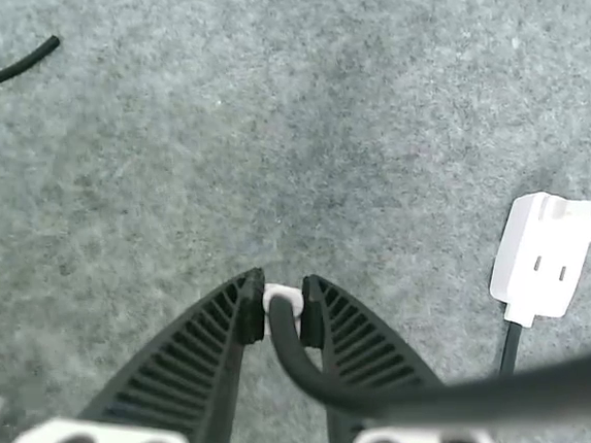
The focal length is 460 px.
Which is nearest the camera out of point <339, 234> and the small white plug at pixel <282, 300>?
The small white plug at pixel <282, 300> is in front.
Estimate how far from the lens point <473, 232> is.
About 0.214 m.
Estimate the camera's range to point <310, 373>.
About 0.097 m from the camera.
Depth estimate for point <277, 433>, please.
It's 0.192 m away.
